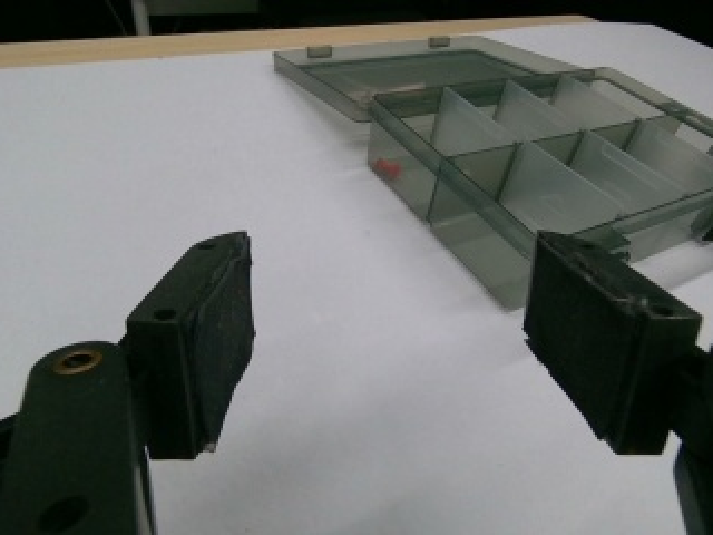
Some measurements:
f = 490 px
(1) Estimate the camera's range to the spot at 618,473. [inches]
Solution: Depth: 6.3in.
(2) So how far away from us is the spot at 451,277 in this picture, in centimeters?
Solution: Roughly 22.1cm.
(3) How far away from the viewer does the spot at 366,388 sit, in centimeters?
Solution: It's about 17.2cm away.
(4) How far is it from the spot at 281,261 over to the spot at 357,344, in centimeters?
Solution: I'd say 5.5cm.
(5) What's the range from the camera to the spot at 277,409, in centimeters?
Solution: The spot at 277,409 sits about 16.2cm away.
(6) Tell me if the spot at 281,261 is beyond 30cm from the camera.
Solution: No
